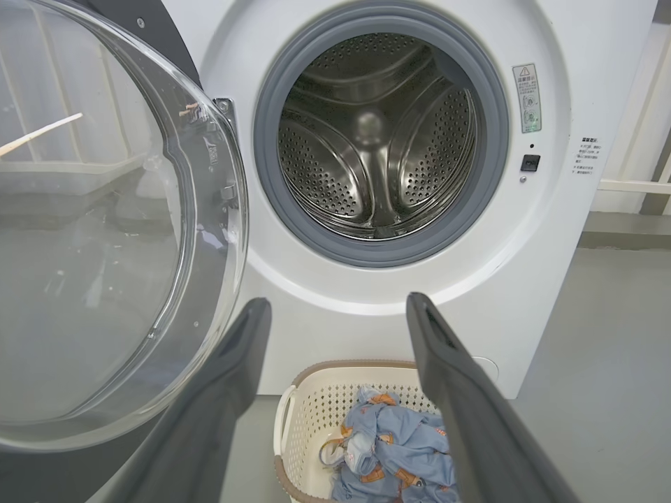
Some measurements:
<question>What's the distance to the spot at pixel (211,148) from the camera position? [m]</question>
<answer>0.291 meters.</answer>
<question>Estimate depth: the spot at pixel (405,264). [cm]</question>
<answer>52.1 centimeters.</answer>
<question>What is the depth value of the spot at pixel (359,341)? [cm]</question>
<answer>56.6 centimeters.</answer>
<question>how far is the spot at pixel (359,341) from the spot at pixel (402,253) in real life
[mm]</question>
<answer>165 millimeters.</answer>
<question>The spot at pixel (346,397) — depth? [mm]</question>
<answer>576 millimeters.</answer>
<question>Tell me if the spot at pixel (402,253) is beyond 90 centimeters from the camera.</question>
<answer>No.</answer>
